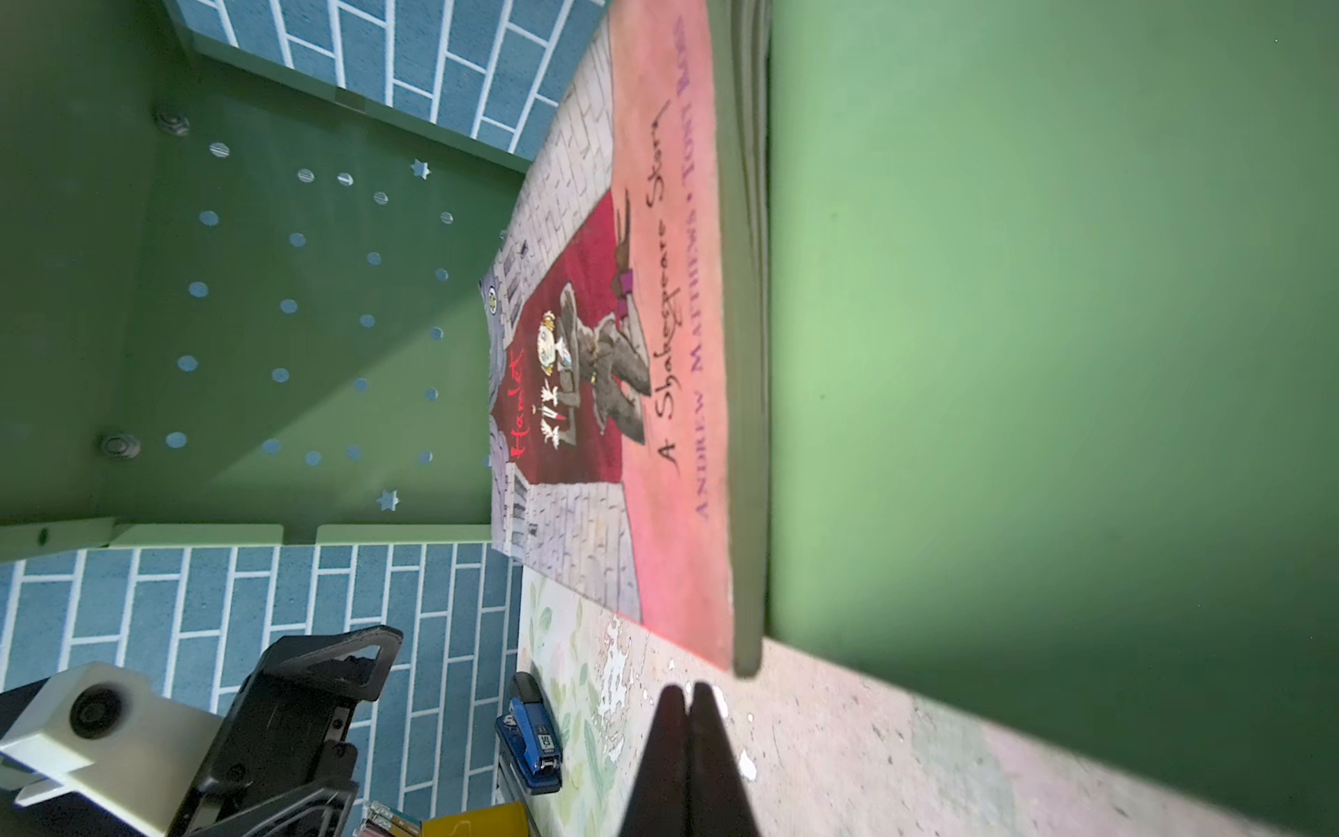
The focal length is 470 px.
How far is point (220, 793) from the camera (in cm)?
22.9
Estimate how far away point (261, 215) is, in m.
0.215
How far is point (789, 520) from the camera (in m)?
0.078
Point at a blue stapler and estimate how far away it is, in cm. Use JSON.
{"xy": [532, 751], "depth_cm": 49.8}
